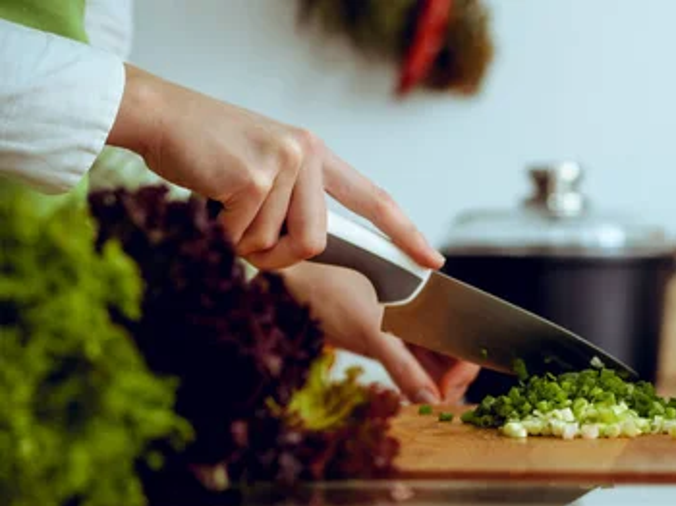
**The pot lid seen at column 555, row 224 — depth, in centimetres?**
214.9 cm

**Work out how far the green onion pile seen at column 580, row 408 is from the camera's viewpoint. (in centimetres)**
152.5 cm

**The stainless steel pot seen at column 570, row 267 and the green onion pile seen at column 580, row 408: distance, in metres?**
0.563 m

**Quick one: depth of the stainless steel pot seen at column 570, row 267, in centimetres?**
207.4 cm

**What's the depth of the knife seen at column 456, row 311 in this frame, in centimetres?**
156.6 cm

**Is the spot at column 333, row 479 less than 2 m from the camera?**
yes

